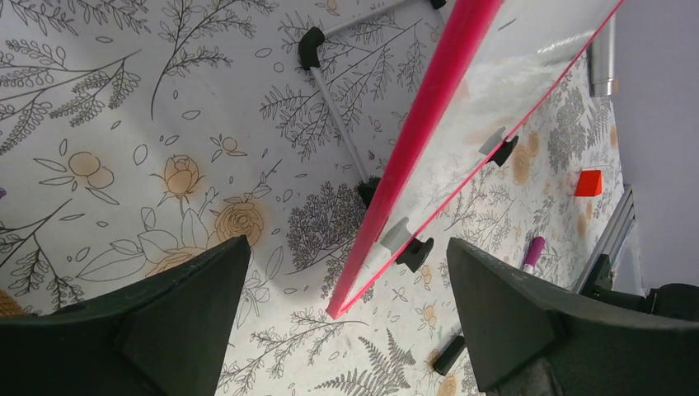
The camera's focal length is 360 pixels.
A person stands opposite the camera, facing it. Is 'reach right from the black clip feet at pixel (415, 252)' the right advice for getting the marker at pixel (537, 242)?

no

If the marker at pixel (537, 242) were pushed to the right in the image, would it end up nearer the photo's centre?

no

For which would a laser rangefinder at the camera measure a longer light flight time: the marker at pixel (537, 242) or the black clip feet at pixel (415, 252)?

the marker

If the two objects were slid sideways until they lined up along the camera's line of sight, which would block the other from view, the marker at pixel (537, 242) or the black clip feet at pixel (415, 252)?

the black clip feet

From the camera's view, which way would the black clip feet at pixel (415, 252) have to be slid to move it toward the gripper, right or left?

left

